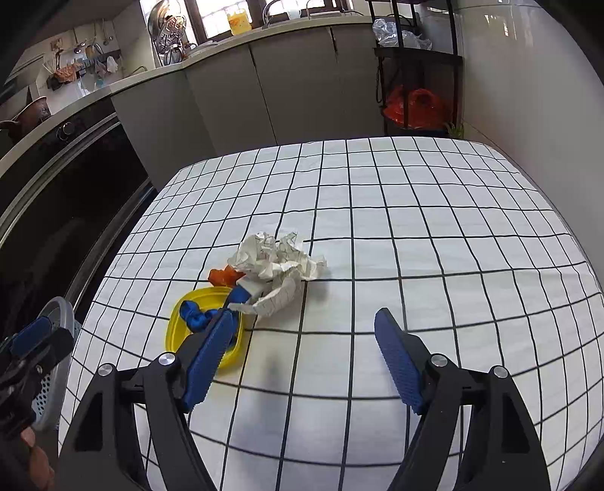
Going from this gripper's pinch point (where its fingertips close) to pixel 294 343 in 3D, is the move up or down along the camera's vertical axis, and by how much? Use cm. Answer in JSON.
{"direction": "down", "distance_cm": 2.6}

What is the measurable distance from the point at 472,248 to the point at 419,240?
0.06 metres

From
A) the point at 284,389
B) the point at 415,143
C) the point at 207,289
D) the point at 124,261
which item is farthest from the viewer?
the point at 415,143

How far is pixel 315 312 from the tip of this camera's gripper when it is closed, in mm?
49

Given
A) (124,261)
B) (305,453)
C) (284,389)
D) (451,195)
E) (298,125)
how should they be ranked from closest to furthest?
(305,453)
(284,389)
(451,195)
(124,261)
(298,125)

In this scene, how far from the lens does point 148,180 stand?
27.06 inches

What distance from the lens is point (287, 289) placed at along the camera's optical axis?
163 mm

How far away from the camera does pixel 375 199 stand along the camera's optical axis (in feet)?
0.83

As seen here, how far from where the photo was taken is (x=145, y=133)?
24.71 inches

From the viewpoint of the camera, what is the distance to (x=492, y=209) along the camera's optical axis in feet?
0.68

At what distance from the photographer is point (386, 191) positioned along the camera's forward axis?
259mm

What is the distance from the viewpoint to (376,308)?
0.17 metres

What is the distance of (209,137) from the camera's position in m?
1.05

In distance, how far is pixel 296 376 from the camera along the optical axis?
0.479 ft

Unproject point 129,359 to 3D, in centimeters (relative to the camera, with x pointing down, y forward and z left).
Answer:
(10.4, 17.2, 17.8)

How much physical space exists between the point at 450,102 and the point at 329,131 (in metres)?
0.60

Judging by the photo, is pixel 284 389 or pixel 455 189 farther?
pixel 455 189

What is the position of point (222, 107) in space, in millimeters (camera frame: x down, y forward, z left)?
(-744, 921, 398)

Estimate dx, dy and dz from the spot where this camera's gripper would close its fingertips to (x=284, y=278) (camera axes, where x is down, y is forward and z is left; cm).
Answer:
(-2.3, 2.7, 1.3)

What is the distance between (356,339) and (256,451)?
0.11m

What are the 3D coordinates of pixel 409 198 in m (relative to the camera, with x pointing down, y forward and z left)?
(-0.070, 0.244, -0.124)

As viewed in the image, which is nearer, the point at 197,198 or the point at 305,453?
the point at 305,453

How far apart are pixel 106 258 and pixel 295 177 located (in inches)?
24.90

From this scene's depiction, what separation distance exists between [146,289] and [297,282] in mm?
198

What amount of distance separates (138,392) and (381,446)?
0.14 meters

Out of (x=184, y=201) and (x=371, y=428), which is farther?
(x=184, y=201)

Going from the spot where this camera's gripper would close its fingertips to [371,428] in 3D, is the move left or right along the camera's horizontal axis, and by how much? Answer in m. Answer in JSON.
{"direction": "right", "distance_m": 0.042}
